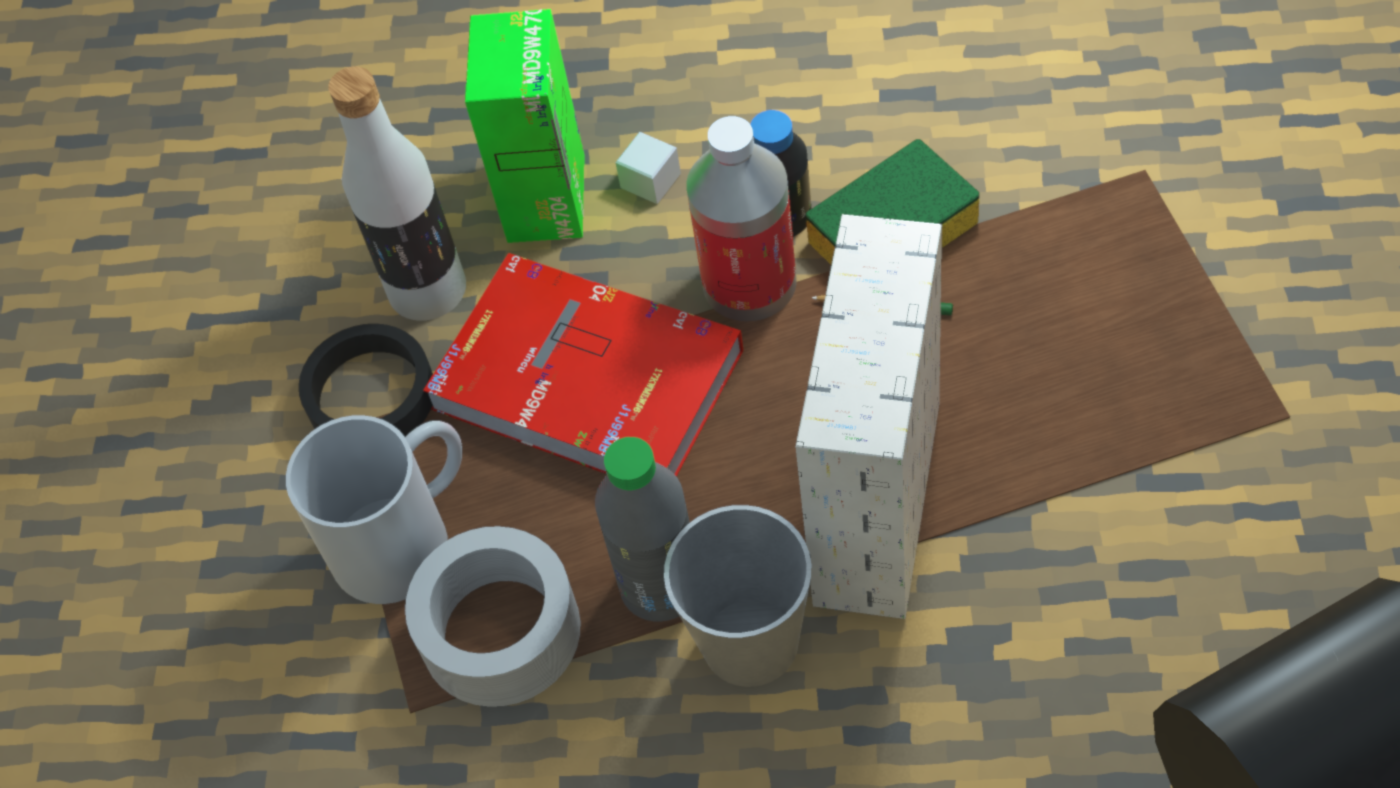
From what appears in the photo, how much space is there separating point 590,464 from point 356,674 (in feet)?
0.708

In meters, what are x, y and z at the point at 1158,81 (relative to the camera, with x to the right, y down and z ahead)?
(0.355, -0.242, 1.504)

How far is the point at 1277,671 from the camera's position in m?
0.839

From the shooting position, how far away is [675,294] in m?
1.441

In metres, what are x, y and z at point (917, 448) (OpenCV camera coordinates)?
(0.135, 0.034, 1.209)

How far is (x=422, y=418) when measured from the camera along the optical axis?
1.397m

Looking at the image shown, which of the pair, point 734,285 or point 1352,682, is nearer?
point 1352,682

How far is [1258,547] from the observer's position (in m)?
1.286

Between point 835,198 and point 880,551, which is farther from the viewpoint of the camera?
point 835,198

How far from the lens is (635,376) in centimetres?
137.1

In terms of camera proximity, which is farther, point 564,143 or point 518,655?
point 564,143

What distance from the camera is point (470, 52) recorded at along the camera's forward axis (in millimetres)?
1366

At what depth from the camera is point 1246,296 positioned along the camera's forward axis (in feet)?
4.565

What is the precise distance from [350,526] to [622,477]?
0.191 meters

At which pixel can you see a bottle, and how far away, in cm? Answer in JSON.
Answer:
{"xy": [742, 224], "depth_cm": 132.1}

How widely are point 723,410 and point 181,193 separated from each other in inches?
19.16

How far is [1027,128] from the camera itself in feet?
4.895

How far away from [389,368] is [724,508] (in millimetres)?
335
